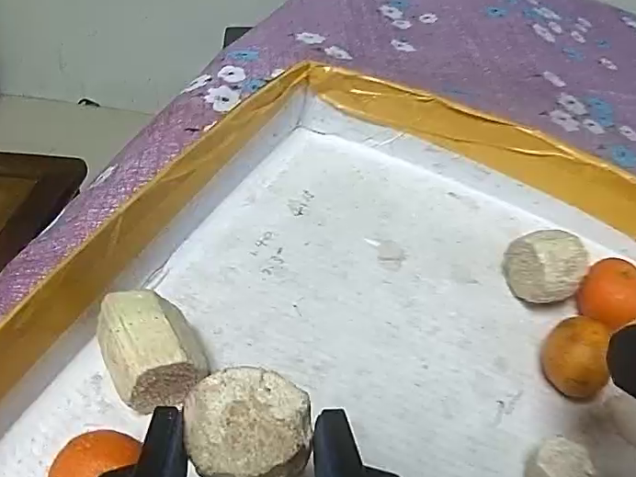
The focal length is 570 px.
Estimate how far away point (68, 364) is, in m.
0.20
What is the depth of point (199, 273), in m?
0.23
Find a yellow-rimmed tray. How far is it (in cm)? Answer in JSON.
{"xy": [329, 234], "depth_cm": 24.9}
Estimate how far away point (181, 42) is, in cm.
149.0
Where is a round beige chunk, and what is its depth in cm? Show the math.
Pixel: (247, 421)
Edges: (185, 430), (311, 430)
Span in pixels = 311 - 185 = 126 px
True span ~ 2.6 cm
Depth = focal length * true span / span in pixels = 570 * 2.6 / 126 = 11.8 cm
